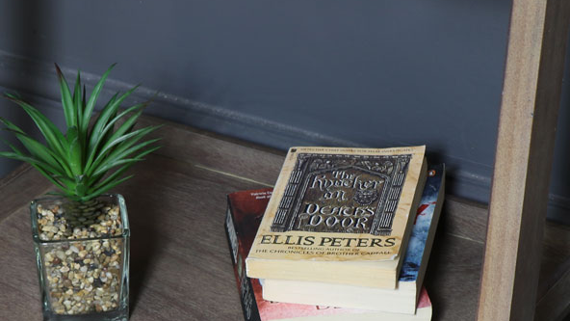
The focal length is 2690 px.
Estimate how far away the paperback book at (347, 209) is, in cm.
205.8
